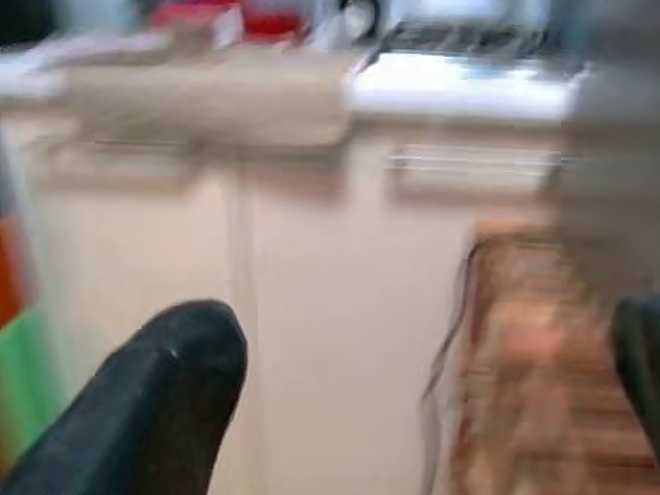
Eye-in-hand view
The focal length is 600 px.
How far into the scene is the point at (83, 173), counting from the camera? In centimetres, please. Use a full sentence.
Along the camera's viewing axis, the point at (83, 173) is 76.2 cm out.
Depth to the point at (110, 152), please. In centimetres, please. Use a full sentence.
The camera sees the point at (110, 152) at a depth of 73.2 cm.
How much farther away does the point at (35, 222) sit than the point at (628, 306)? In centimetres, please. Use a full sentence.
The offset in depth of the point at (35, 222) relative to the point at (628, 306) is 70.8 cm.
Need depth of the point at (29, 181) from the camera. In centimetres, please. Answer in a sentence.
The camera's distance to the point at (29, 181) comes out to 77.8 cm.
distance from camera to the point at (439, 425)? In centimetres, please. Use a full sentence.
The z-distance from the camera to the point at (439, 425) is 85.5 cm.
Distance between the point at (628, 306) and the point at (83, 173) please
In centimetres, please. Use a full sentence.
distance from the point at (628, 306) to the point at (83, 173) is roughly 75.9 cm
